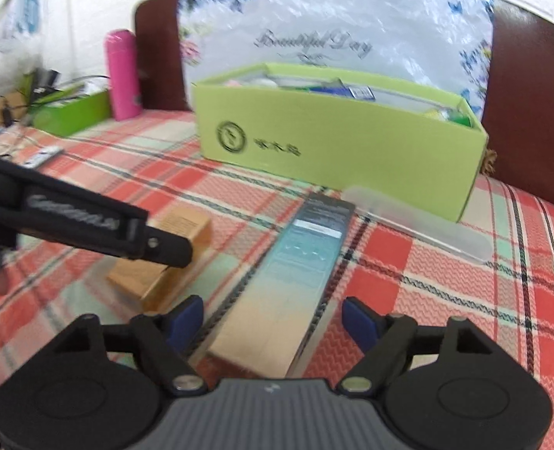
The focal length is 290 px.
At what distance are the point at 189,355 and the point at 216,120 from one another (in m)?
0.225

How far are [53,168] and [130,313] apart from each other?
1.091 feet

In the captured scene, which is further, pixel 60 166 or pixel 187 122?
pixel 187 122

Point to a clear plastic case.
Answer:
[422,221]

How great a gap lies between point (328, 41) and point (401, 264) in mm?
303

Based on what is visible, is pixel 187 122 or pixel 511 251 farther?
pixel 187 122

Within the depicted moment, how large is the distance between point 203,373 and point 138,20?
65.1 centimetres

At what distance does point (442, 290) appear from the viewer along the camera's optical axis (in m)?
0.173

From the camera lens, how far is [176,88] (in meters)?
0.490

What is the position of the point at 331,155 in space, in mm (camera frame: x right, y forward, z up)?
(47, 241, 60)

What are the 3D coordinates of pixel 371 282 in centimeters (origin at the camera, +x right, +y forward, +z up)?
(6.2, 18.0, -3.7)

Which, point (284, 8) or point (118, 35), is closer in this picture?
point (284, 8)

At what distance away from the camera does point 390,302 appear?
16.6 cm

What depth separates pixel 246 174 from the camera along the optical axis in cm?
28.5

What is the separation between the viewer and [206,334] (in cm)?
14.8

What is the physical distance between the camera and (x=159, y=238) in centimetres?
13.0

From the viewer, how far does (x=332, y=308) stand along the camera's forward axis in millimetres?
164

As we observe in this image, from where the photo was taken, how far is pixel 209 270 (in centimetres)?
18.7
